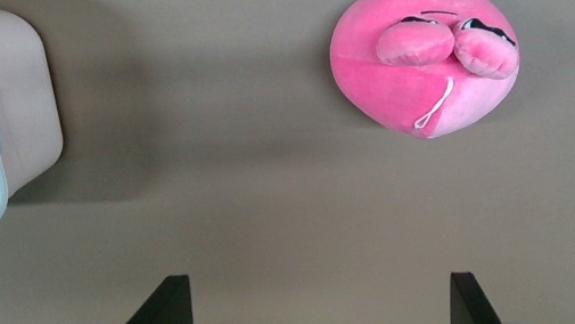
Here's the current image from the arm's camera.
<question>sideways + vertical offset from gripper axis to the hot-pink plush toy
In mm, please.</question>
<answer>Move 66 mm right and 90 mm up.</answer>
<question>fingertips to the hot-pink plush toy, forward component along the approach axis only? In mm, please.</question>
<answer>I'd say 168 mm.</answer>
